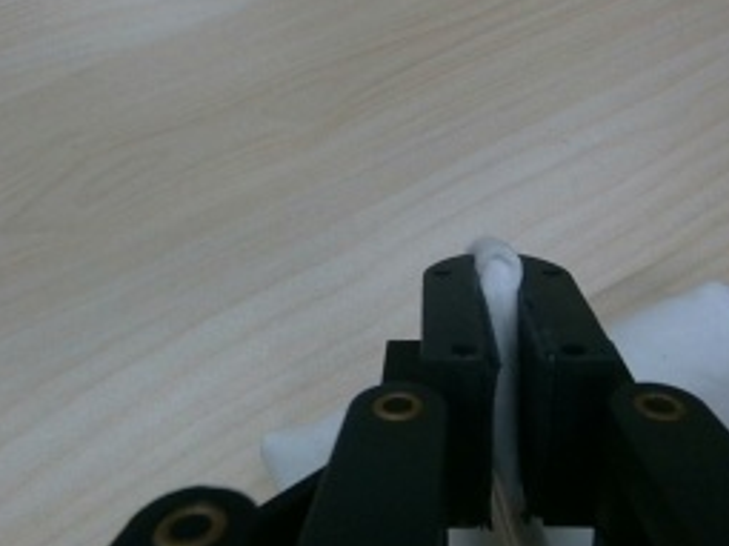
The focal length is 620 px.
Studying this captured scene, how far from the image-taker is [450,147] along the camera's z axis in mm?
236

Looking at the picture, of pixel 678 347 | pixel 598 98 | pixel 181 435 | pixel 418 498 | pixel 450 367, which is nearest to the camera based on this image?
pixel 418 498

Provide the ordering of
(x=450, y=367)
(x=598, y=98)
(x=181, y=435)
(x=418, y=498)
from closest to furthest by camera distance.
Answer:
(x=418, y=498) → (x=450, y=367) → (x=181, y=435) → (x=598, y=98)

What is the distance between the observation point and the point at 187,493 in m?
0.064

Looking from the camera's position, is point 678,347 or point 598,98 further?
point 598,98

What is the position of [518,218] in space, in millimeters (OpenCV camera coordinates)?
(58, -20, 227)

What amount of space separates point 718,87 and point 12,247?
27.6cm

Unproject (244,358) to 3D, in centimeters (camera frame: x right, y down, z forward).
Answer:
(-4.0, 2.9, 22.1)

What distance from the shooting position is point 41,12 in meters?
0.262

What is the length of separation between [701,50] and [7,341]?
0.936ft

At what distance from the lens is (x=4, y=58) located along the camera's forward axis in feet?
0.845

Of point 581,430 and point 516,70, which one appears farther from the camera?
point 516,70

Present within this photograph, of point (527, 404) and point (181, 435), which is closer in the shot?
point (527, 404)

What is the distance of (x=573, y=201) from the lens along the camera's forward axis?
0.227 metres

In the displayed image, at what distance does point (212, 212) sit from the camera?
0.772 feet

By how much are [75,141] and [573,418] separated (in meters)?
0.227

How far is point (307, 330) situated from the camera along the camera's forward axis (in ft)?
0.727

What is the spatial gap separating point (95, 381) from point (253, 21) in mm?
149

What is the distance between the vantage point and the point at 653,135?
0.760 ft

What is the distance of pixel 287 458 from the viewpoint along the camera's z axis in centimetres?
20.6

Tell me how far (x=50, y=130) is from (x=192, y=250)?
0.244 feet

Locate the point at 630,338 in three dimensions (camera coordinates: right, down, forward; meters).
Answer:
(0.089, 0.022, 0.198)

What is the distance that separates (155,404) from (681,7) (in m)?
0.258
